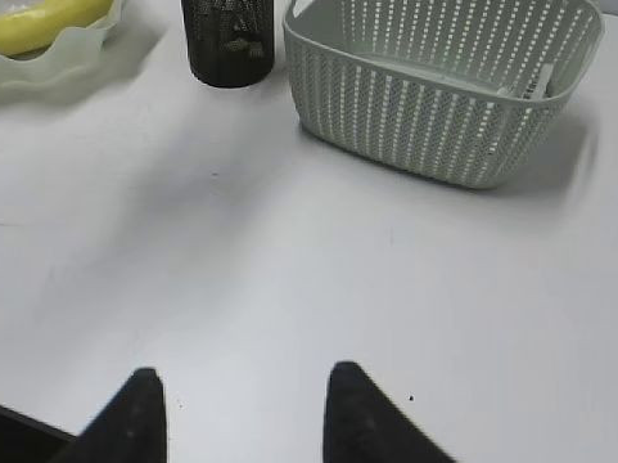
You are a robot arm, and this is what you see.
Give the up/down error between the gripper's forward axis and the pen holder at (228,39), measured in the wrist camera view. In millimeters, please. up by 42 mm
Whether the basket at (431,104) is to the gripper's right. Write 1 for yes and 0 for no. 1
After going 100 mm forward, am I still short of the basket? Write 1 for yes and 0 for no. 1
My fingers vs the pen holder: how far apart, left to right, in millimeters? left by 7 mm
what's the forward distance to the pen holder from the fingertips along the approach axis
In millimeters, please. 447 mm
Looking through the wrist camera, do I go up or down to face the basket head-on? up
